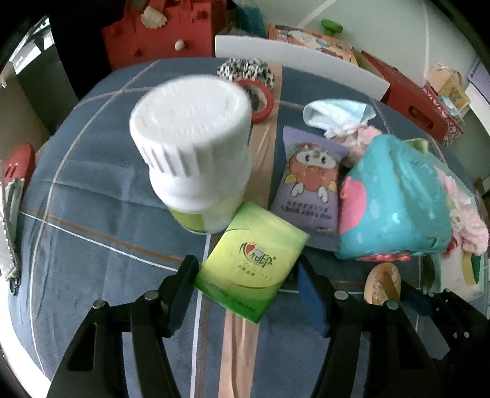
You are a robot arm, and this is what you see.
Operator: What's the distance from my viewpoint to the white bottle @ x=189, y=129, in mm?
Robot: 57
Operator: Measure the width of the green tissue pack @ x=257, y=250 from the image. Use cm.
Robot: 4.5
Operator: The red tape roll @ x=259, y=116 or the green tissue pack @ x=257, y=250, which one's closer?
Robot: green tissue pack
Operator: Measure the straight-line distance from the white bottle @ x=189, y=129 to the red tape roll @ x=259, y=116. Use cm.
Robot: 14.3
